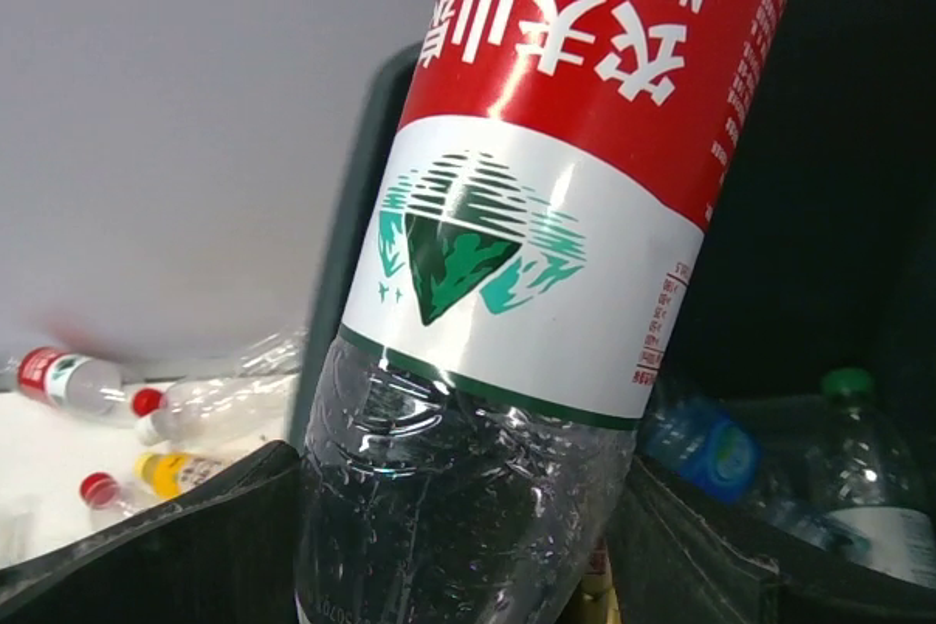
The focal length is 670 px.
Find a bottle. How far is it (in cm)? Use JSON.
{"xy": [868, 488], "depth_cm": 39.9}
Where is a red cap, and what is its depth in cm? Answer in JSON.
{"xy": [147, 398], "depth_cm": 67.3}
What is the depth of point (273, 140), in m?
0.463
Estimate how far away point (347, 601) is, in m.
0.111
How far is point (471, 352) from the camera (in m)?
0.103
